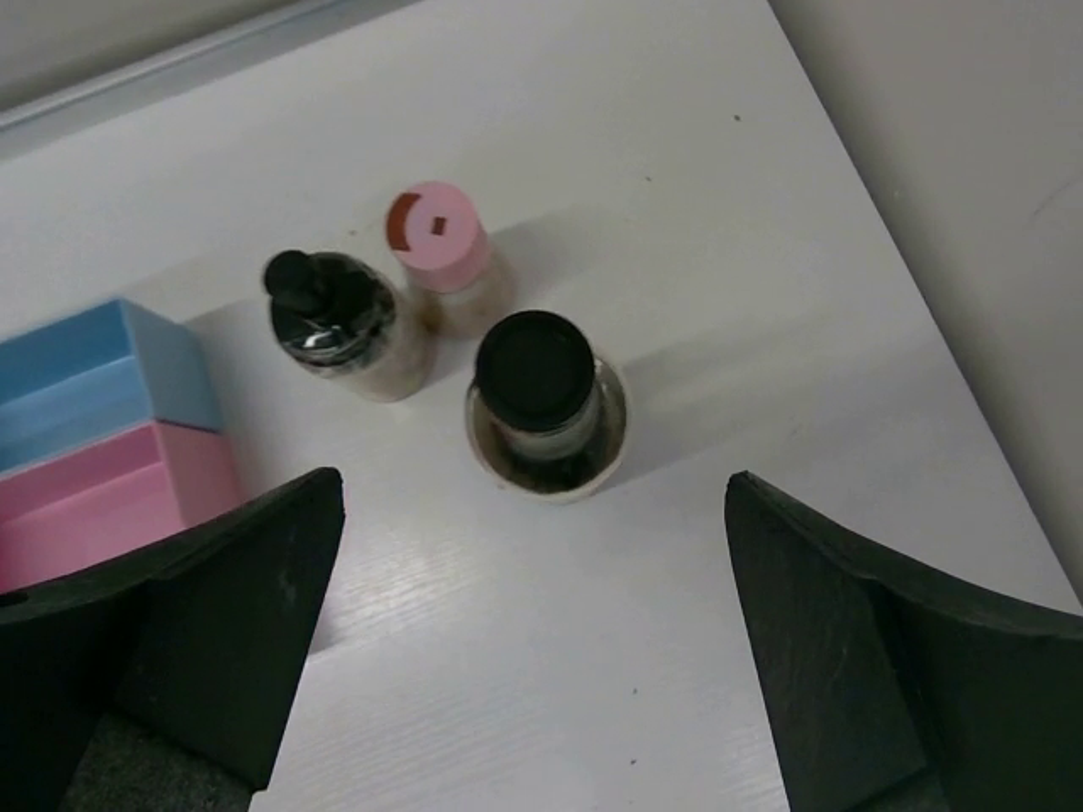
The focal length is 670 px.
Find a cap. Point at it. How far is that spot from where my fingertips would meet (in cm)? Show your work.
Where the fingertips would meet: pixel (530, 486), depth ≈ 14.9 cm
Cap: pixel (535, 359), depth ≈ 16.5 cm
Forward = object depth - fingertip depth = 16.5 - 14.9 = 1.6 cm
Right of the fingertips ≈ 0.1 cm
Down from the fingertips ≈ -2.9 cm
Total distance = √(forward² + right² + down²) = √(1.6² + 0.1² + (-2.9)²) = 3.3 cm
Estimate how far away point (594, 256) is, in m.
0.431
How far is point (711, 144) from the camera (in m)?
0.441
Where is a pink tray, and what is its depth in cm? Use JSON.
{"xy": [148, 482], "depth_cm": 41.6}
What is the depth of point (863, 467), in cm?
40.4
